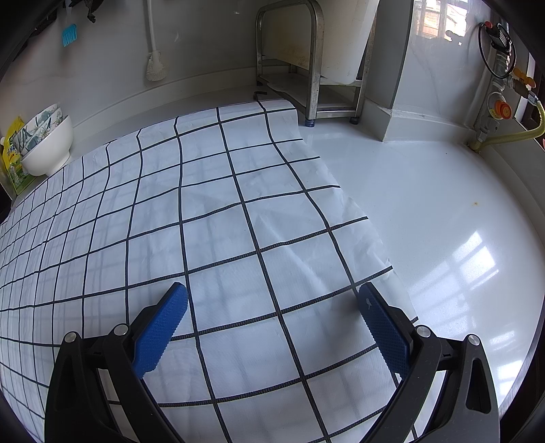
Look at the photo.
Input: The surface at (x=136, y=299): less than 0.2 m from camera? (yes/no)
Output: Yes
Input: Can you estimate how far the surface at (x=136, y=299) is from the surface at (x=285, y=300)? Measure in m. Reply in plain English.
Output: Estimated: 0.102 m.
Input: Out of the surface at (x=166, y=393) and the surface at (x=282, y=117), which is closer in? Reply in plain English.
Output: The surface at (x=166, y=393) is closest.
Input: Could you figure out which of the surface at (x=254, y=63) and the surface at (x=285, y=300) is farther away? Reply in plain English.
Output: It would be the surface at (x=254, y=63).
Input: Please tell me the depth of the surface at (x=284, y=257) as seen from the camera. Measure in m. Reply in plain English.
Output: 0.136 m or so.
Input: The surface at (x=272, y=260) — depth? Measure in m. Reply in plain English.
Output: Roughly 0.134 m.
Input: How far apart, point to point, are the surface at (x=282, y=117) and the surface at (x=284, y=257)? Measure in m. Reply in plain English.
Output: About 0.144 m, straight-line.
